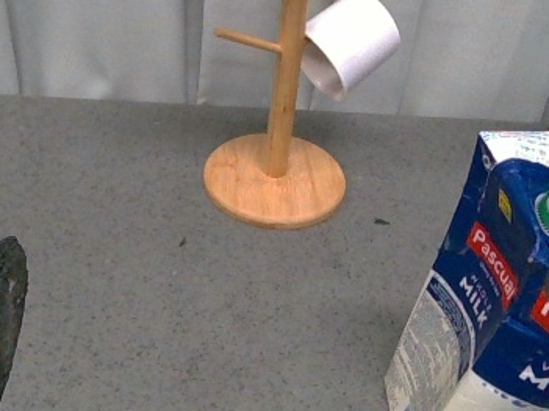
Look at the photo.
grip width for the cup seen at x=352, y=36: 0.088 meters
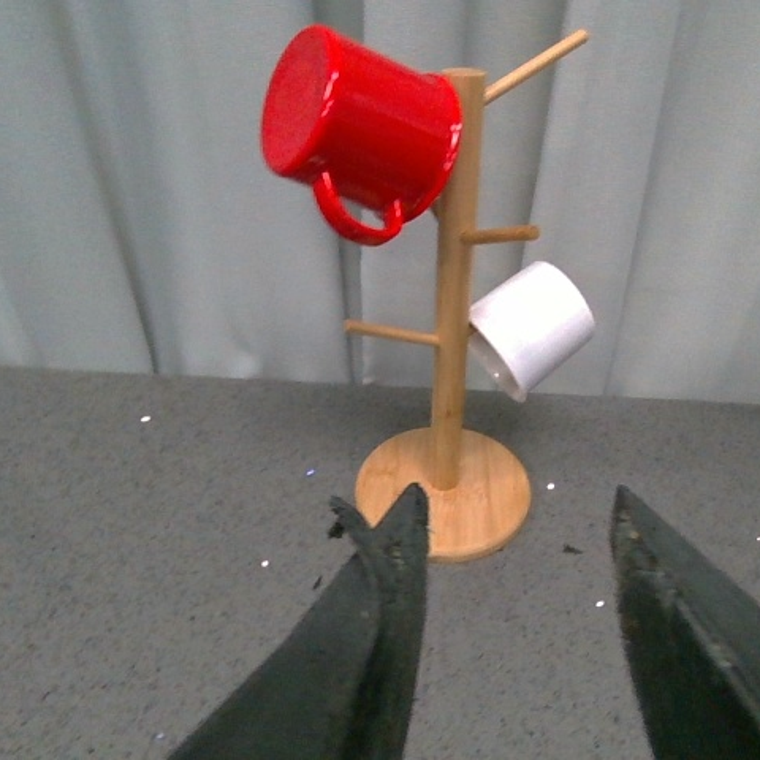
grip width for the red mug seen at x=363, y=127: 0.092 meters
